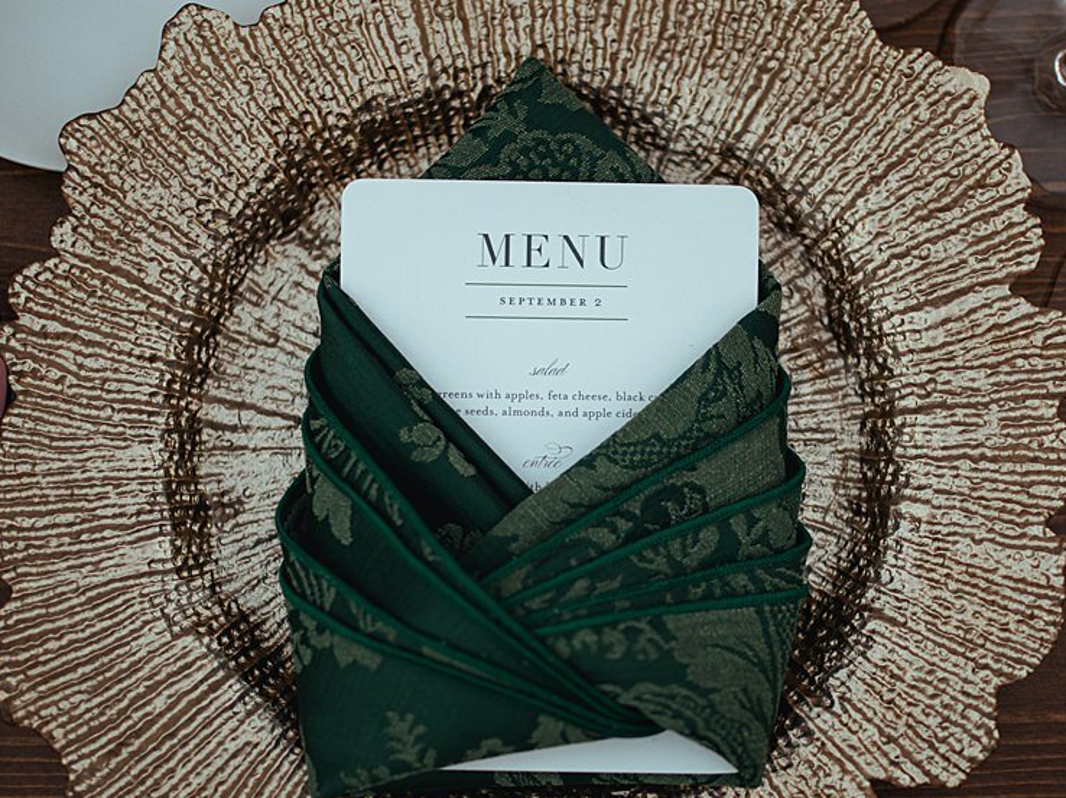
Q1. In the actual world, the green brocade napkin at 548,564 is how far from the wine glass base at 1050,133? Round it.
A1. 22 cm

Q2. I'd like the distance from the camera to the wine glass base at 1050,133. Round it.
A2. 46 cm

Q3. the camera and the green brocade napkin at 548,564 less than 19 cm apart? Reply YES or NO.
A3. NO

